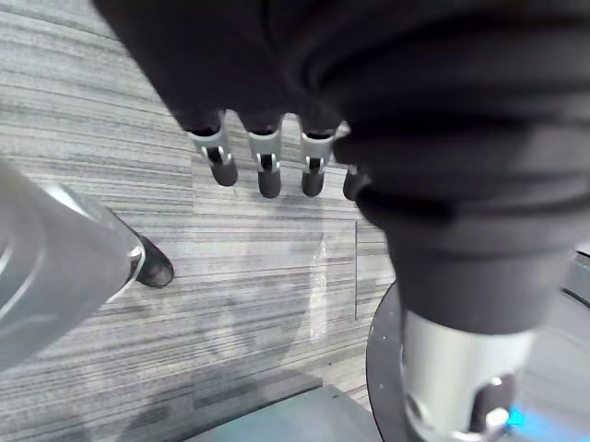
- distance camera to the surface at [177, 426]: 57.9 cm
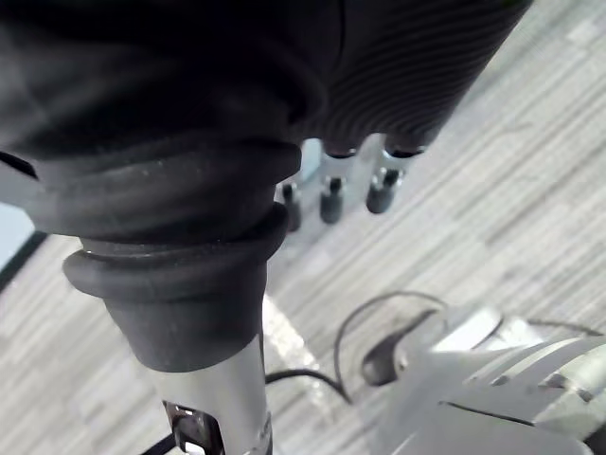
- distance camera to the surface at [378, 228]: 60.6 cm
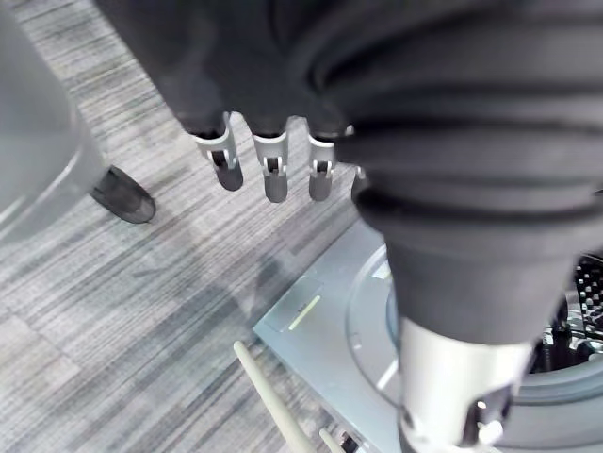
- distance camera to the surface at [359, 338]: 47.2 cm
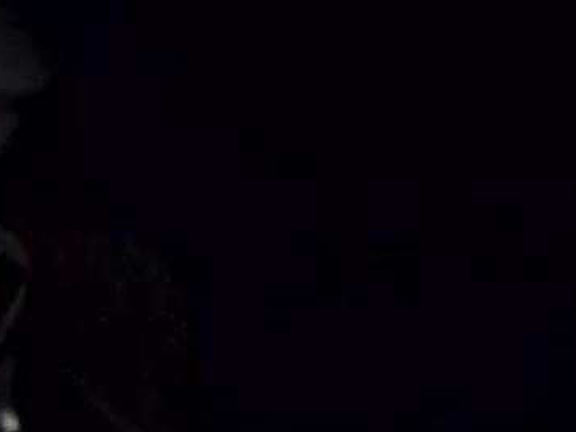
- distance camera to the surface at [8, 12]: 4.6 cm
